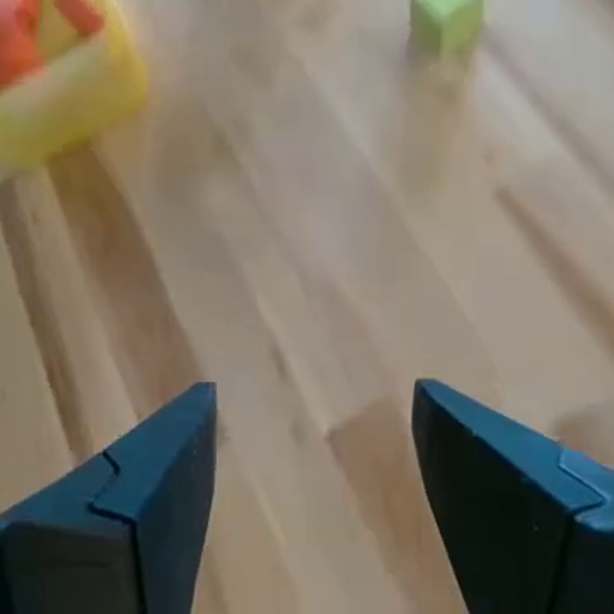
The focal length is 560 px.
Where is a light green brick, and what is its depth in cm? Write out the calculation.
Pixel: (452, 41)
Endpoints: (411, 28), (480, 28)
Size in pixels = 480 − 411 = 69 px
Real size ≈ 3.7 cm
Distance from the camera = focal length × real size / size in pixels = 560 × 3.7 / 69 = 30.0 cm
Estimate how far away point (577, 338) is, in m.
0.257
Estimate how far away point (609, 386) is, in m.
0.248
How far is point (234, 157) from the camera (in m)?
0.333
